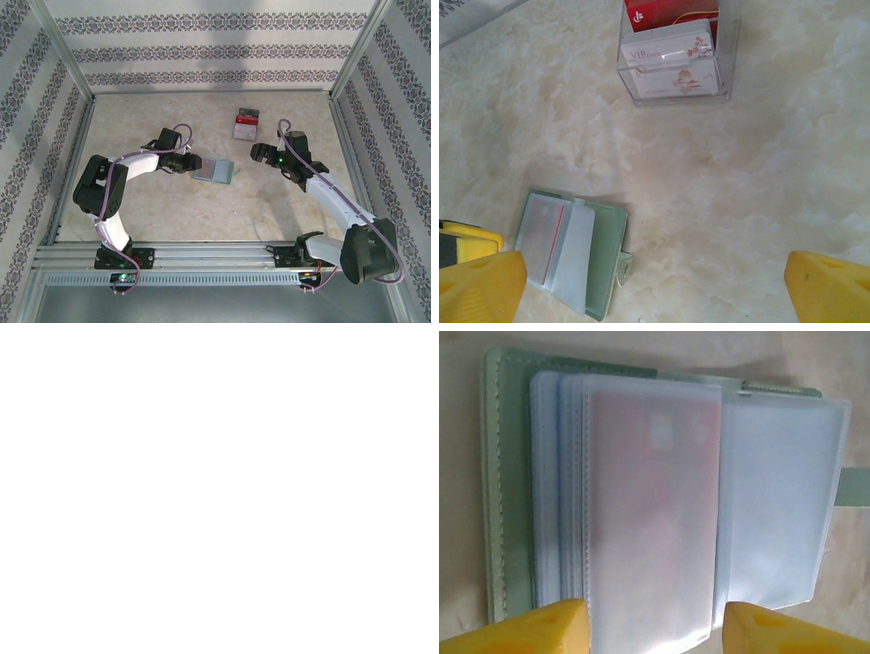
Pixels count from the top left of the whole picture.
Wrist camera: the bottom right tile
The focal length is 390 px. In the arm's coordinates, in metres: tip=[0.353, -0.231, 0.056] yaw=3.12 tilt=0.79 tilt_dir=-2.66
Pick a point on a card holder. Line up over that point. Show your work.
Card holder: pixel (503, 506)
Going straight down, the gripper lands at: (598, 589)
Gap right in the picture ≈ -0.024 m
Gap up in the picture ≈ 0.025 m
Picture right, in the arm's axes = (cos(yaw), sin(yaw)) = (cos(3.12), sin(3.12)) = (-1.000, 0.022)
Picture up, in the arm's axes = (-sin(yaw), cos(yaw)) = (-0.022, -1.000)
Move = gap right * picture right + gap up * picture up = -0.024 * (-1.000, 0.022) + 0.025 * (-0.022, -1.000) = (0.023, -0.026) m
Target = tip + move = (0.353, -0.231) + (0.023, -0.026) = (0.376, -0.257) m
Distance to move = sqrt(0.023^2 + (-0.026)^2) = 0.035 m
Already lined up (within 0.02 m)? 0.035 >= 0.02, so no
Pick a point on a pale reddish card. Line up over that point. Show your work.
Pale reddish card: pixel (649, 525)
Going straight down, the gripper lands at: (598, 589)
Gap right in the picture ≈ 0.020 m
Gap up in the picture ≈ 0.016 m
Picture right, in the arm's axes = (cos(yaw), sin(yaw)) = (cos(3.12), sin(3.12)) = (-1.000, 0.022)
Picture up, in the arm's axes = (-sin(yaw), cos(yaw)) = (-0.022, -1.000)
Move = gap right * picture right + gap up * picture up = 0.020 * (-1.000, 0.022) + 0.016 * (-0.022, -1.000) = (-0.020, -0.016) m
Target = tip + move = (0.353, -0.231) + (-0.020, -0.016) = (0.333, -0.247) m
Distance to move = sqrt((-0.020)^2 + (-0.016)^2) = 0.026 m
Already lined up (within 0.02 m)? 0.026 >= 0.02, so no
